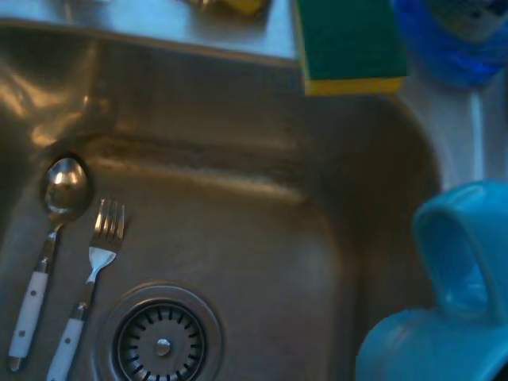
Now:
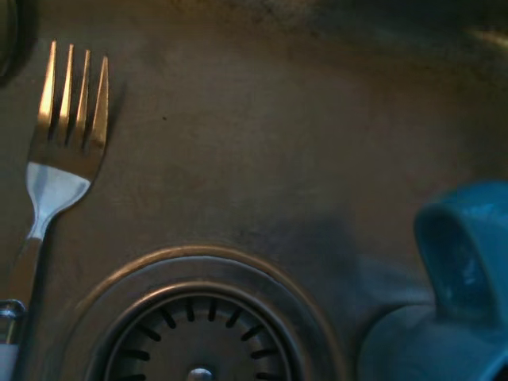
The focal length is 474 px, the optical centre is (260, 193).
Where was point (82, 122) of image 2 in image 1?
[113, 230]
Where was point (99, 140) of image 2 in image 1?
[119, 237]
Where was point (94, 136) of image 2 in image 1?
[117, 236]
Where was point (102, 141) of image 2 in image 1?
[121, 238]
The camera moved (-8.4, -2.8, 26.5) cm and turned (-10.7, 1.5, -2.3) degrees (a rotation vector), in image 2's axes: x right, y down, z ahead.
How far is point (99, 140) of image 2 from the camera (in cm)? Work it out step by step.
Same point in image 1: (119, 237)
Lens distortion: small
With the camera's turn undone = (119, 237) rotated by (10.7, -1.5, 2.3) degrees = (105, 142)
Shift in x = 105 − 99 = 6 px, too small to triangulate
Depth ≈ 19.4 cm
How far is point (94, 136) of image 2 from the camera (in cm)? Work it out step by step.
Same point in image 1: (117, 236)
Lens distortion: small
With the camera's turn undone = (117, 236) rotated by (10.7, -1.5, 2.3) degrees = (103, 141)
Shift in x = 103 − 94 = 9 px, too small to triangulate
Depth ≈ 19.3 cm
